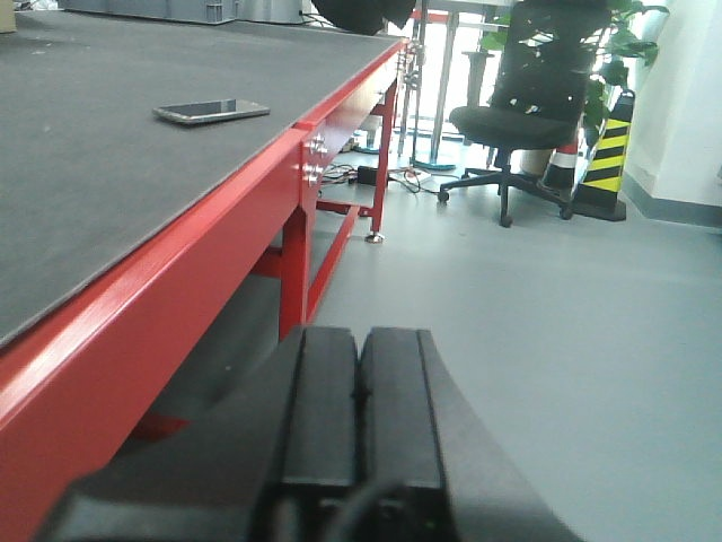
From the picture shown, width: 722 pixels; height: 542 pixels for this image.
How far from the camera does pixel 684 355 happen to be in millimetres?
1746

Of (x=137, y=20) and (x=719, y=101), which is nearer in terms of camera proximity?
(x=137, y=20)

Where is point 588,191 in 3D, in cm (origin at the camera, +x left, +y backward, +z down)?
(-124.5, -290.4, -27.0)

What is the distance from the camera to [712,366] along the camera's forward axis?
1.705 metres

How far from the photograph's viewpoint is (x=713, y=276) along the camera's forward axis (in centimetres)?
230.3

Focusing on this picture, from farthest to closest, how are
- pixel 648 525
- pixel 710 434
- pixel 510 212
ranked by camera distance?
pixel 510 212 → pixel 710 434 → pixel 648 525

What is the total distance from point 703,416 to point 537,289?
701 millimetres

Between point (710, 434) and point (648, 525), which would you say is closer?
point (648, 525)

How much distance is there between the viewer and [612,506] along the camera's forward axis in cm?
119.3

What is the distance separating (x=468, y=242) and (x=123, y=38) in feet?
5.099

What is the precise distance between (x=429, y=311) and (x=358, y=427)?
71.44 inches

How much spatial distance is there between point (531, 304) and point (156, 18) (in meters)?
1.712

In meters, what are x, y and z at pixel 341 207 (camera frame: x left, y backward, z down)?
(0.031, -2.369, -0.155)

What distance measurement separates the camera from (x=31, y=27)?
155.1 centimetres

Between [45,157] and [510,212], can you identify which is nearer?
[45,157]

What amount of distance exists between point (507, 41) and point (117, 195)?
2.776 m

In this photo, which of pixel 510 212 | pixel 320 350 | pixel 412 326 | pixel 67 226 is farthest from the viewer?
pixel 510 212

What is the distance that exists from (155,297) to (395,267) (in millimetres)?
1825

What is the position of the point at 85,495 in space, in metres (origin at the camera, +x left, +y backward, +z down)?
(0.029, -0.062, 0.028)

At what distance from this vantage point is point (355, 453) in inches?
3.27

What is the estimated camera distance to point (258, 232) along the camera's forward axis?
1.767 ft

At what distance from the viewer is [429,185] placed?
10.191 feet

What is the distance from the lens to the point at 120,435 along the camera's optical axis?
0.366 m
